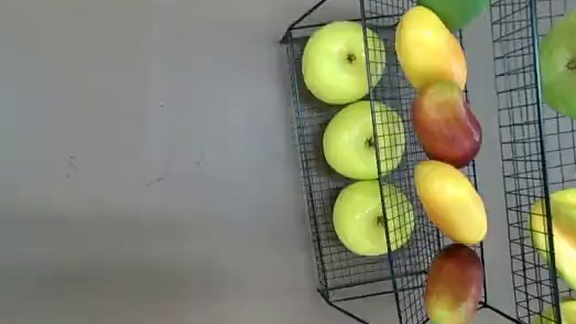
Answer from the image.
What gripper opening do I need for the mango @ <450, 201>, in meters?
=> 0.058 meters.
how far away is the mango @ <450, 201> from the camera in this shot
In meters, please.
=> 0.464 meters.
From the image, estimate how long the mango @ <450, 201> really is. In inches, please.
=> 4.5 inches.
